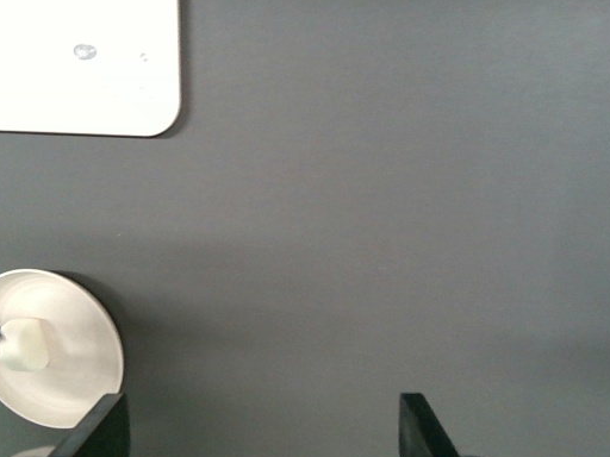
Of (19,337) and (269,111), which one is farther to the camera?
(19,337)

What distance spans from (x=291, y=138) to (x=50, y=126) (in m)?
0.25

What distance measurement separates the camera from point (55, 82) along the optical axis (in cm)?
46.1

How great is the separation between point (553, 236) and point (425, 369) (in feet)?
0.58

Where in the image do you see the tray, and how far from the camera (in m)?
[44,43], 0.454 m

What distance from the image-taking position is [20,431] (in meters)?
0.57

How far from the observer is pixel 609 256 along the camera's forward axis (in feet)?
1.40

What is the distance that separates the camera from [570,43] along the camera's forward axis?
396 mm

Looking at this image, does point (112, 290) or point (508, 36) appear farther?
point (112, 290)

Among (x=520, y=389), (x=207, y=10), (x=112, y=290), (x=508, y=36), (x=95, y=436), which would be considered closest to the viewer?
(x=95, y=436)

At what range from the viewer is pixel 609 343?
0.44 meters

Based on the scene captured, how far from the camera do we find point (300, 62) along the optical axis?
42.8 cm

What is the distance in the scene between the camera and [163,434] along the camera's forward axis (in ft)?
1.76

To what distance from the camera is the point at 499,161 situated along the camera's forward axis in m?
0.42

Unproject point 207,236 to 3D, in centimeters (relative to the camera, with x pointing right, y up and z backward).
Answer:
(-10.1, -0.8, -47.5)

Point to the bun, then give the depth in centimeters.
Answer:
(24, 344), 52.1 centimeters

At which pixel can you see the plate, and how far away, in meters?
(74, 376), 0.527 meters

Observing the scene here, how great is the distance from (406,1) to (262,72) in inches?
5.48

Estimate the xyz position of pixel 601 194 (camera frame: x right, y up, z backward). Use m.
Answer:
(0.261, 0.030, -0.417)

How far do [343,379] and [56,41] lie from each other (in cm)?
45.3
